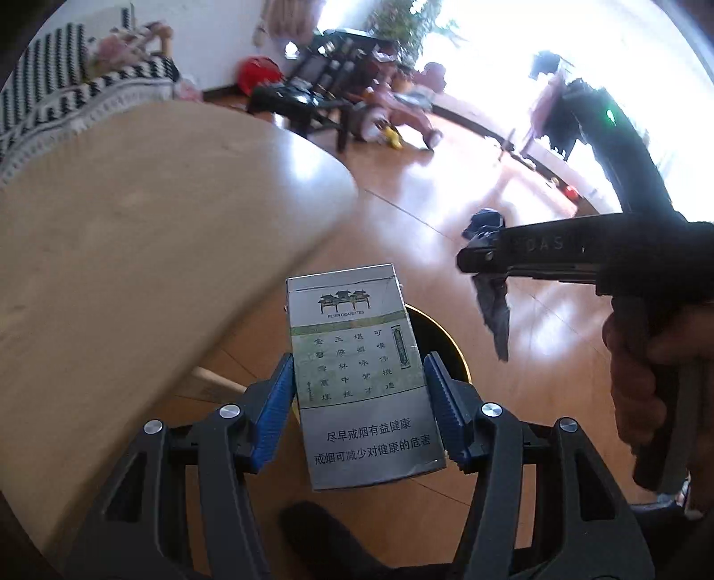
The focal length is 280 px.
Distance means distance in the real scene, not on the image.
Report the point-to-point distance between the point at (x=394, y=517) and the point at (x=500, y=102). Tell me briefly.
approx 3476 mm
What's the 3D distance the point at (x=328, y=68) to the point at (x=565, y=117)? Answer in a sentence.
I get 1882 mm.
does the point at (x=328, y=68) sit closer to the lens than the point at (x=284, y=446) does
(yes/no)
No
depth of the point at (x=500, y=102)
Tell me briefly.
Roughly 2233 mm.
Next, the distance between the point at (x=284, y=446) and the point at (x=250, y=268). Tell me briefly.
~464 mm
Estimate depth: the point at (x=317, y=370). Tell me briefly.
Estimated at 113 mm.
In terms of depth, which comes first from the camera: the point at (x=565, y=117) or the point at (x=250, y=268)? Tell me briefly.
The point at (x=250, y=268), I think.
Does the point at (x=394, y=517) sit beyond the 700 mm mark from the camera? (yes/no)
No
